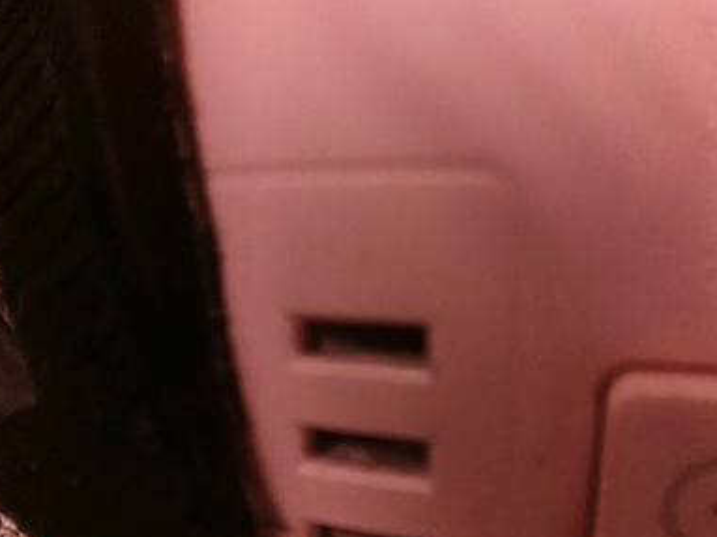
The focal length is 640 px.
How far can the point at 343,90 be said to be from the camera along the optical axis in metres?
0.030

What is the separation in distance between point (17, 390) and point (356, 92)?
0.027 m

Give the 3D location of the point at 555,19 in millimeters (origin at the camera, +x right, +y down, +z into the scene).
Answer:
(9, -11, 26)

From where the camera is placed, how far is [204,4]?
0.032m

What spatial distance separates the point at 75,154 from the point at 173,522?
21 mm

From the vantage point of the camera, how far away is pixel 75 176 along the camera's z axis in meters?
0.030

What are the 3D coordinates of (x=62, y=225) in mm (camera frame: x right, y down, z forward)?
(-15, -2, 31)

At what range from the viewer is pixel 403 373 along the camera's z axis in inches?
1.26

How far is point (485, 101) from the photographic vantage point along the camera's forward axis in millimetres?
28

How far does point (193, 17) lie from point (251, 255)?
0.013m

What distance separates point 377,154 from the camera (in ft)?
0.100

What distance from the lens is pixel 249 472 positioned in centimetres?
3.6

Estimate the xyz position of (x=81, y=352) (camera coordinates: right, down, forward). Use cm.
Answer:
(-1.5, 0.4, 3.2)

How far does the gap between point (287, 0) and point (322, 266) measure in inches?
0.54

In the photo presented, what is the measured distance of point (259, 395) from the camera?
35mm

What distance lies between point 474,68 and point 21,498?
3.9 centimetres

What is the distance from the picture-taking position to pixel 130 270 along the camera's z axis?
32 millimetres
